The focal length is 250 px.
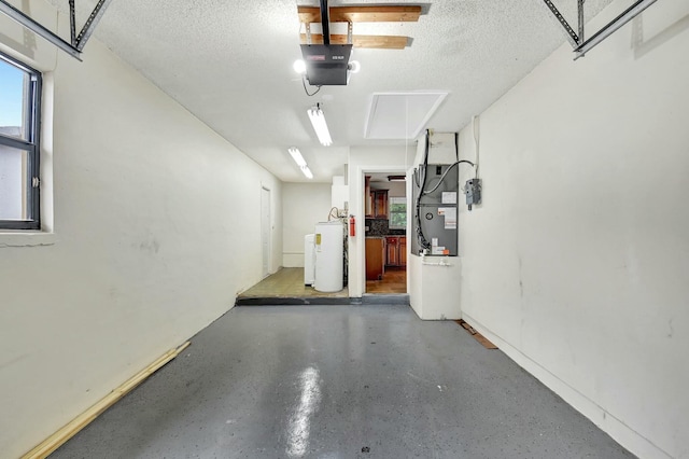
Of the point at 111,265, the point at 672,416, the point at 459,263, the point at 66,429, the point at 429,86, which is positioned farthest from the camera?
the point at 459,263

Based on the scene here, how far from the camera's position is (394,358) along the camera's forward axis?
235 centimetres

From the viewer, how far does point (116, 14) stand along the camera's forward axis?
5.00 feet

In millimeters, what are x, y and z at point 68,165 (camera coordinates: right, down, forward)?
(-1738, -403, 1553)

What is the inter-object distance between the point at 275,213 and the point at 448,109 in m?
4.60

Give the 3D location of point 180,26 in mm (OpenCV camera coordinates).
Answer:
(-1075, -1329, 1615)

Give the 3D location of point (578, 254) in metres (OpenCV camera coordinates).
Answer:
(1.55, 0.17, 1.63)

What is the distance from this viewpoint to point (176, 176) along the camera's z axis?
257 centimetres

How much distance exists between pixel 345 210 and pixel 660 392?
4427 mm

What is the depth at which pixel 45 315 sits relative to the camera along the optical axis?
139cm

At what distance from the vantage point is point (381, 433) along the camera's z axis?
1480 millimetres

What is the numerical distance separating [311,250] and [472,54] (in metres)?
3.72

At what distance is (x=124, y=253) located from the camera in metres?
1.94

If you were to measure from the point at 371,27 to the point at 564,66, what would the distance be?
4.56 ft

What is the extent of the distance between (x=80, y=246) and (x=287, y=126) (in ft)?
7.72

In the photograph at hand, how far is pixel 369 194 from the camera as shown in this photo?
6188 millimetres

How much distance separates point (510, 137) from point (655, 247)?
1.46 m

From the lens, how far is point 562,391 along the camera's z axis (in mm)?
1760

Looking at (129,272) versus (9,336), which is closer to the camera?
(9,336)

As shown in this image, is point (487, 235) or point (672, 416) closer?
point (672, 416)

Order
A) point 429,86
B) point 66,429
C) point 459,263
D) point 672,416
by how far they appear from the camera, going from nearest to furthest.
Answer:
point 672,416 < point 66,429 < point 429,86 < point 459,263

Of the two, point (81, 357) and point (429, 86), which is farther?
point (429, 86)

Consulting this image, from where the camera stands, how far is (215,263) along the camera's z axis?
3346mm
